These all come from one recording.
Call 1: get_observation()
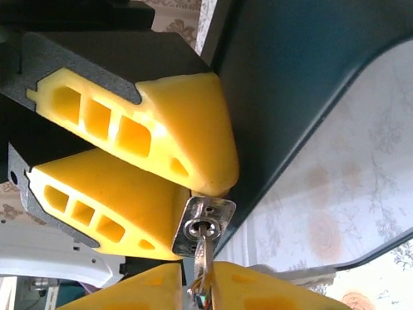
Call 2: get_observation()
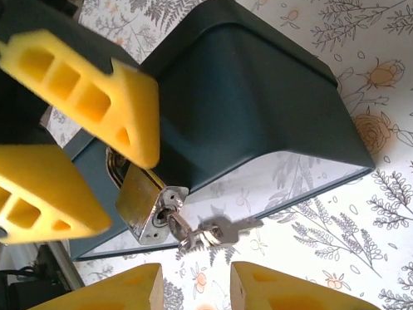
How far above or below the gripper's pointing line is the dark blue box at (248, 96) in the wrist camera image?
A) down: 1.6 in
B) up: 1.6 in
B
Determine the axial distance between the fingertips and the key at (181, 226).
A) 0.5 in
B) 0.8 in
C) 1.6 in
C
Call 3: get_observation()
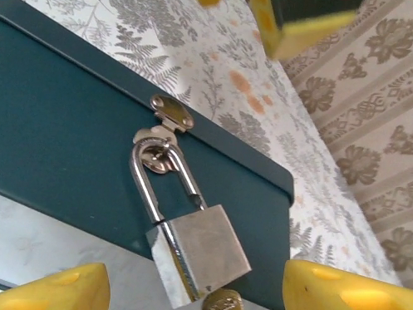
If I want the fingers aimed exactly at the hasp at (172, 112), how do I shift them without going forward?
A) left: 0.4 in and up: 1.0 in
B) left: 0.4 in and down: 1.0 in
A
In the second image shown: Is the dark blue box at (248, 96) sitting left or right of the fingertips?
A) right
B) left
A
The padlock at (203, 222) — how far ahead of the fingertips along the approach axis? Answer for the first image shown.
0.5 in
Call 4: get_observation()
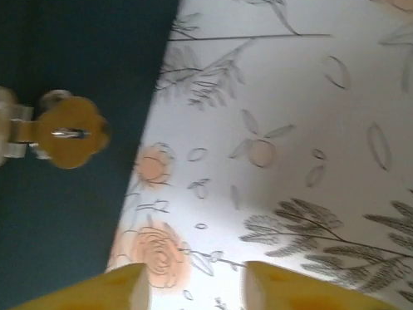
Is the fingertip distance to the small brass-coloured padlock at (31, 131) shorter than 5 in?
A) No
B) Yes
B
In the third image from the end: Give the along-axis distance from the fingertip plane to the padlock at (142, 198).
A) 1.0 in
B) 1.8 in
B
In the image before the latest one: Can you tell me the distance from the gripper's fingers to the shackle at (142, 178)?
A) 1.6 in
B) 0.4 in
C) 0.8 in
A
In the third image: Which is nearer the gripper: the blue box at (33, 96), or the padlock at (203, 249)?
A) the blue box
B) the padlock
B
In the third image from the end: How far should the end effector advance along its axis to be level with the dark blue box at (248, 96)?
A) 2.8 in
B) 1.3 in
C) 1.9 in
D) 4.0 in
C
